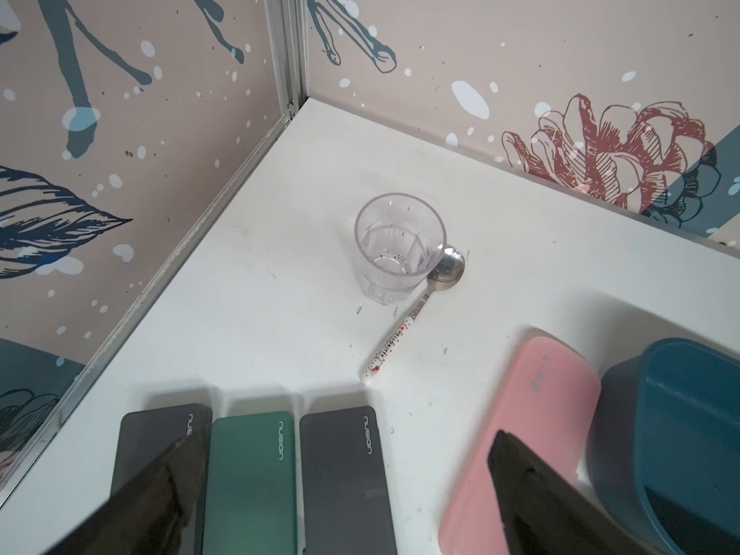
Of point <535, 368> and point <254, 26>, which lies nearer to the camera? point <535, 368>
Pick the nearer of point <629, 147> and point <149, 125>. point <149, 125>
Which is nearest the camera out of point <599, 400> and point <14, 326>? point <14, 326>
